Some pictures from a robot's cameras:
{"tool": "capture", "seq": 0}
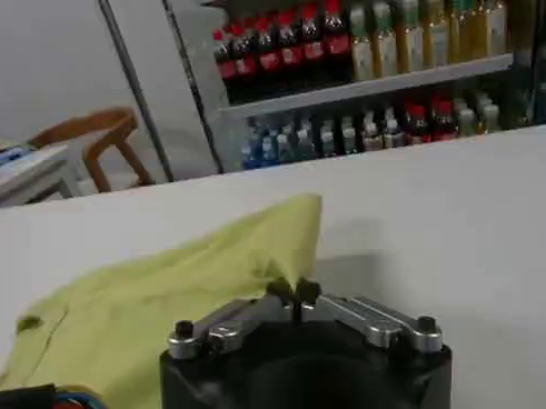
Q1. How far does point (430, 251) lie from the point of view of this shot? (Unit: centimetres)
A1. 29 centimetres

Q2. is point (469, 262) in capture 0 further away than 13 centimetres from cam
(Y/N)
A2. Y

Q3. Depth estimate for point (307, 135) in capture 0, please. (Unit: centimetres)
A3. 126 centimetres

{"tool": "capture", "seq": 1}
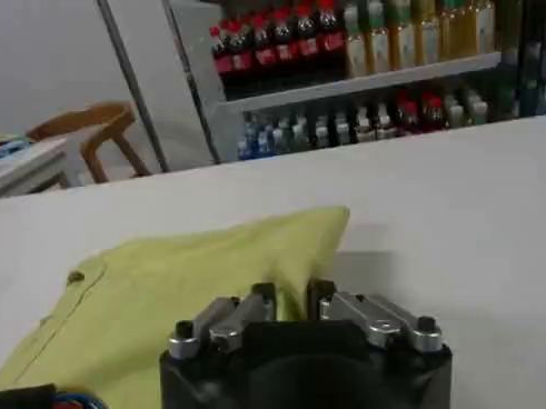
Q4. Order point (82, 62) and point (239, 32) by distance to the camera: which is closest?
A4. point (239, 32)

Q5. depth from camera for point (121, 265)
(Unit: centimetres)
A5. 35 centimetres

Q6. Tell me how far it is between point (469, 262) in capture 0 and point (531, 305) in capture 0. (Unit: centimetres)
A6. 5 centimetres

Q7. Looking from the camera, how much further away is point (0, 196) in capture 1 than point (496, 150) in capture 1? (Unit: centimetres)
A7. 48 centimetres

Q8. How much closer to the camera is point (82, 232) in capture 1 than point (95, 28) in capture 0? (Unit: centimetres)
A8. 133 centimetres

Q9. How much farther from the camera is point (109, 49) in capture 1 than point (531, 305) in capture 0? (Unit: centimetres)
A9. 165 centimetres

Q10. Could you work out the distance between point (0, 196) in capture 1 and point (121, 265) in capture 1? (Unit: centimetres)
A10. 74 centimetres

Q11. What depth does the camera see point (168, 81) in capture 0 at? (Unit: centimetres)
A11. 187 centimetres

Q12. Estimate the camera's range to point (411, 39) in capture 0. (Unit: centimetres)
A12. 104 centimetres

